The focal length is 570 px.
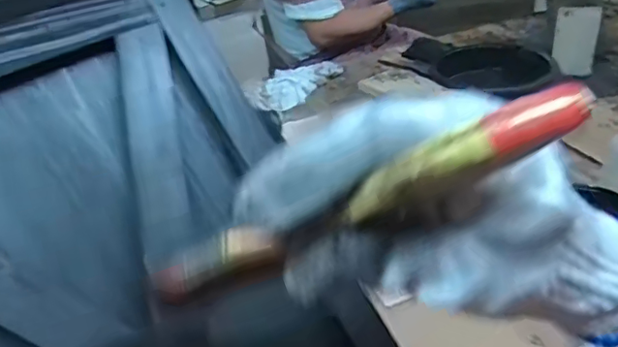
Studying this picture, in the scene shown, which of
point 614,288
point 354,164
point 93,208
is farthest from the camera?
point 93,208

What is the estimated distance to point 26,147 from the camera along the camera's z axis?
272mm

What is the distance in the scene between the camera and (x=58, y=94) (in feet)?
0.95

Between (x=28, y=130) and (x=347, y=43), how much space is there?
1.36 meters

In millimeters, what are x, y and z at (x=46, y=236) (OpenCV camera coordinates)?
(-121, 29, 261)

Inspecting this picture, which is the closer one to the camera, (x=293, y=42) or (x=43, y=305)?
(x=43, y=305)

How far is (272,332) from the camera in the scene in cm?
28.6

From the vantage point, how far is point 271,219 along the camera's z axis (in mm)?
164

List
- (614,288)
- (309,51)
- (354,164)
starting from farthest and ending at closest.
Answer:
(309,51), (614,288), (354,164)

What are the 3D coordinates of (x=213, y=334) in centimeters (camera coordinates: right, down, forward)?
(-4.6, 7.7, 27.2)

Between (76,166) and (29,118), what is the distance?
0.03m

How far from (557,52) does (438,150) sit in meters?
1.08

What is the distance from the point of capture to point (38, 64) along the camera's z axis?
28.7 centimetres

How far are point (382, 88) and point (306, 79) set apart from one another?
21.7cm

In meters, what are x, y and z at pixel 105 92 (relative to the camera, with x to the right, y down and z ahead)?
(-0.108, -0.043, 0.300)

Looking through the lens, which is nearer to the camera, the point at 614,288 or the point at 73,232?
the point at 614,288

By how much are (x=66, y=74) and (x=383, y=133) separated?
0.664 feet

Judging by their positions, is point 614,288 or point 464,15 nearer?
point 614,288

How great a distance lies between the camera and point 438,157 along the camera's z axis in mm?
145

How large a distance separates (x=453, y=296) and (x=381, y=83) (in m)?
0.89

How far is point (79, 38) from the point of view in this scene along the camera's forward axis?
0.976 feet

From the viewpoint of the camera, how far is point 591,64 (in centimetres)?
106.0

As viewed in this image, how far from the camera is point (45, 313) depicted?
0.25 m
